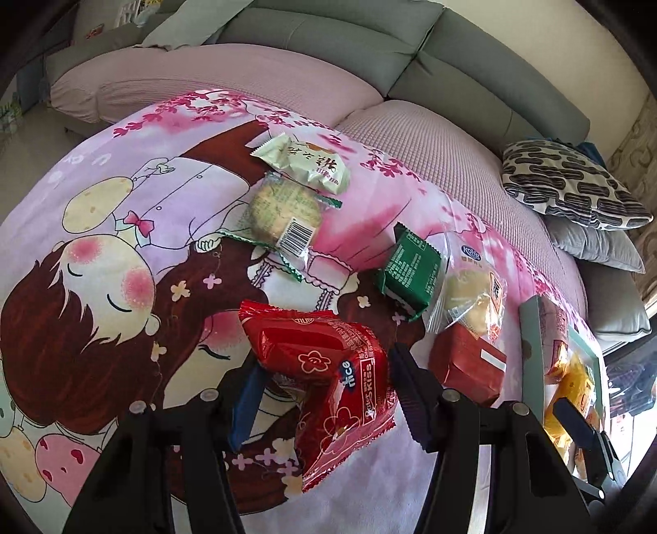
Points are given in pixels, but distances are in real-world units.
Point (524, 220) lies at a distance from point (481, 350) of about 39.2 cm.
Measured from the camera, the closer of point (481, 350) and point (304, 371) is point (304, 371).
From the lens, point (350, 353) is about 9.3 cm away.
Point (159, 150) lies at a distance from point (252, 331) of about 20.3 cm.
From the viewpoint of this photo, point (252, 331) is 9.6 cm away.
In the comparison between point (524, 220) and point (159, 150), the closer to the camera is point (159, 150).
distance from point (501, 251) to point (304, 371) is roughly 32.3 cm
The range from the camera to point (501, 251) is 28.4 cm.
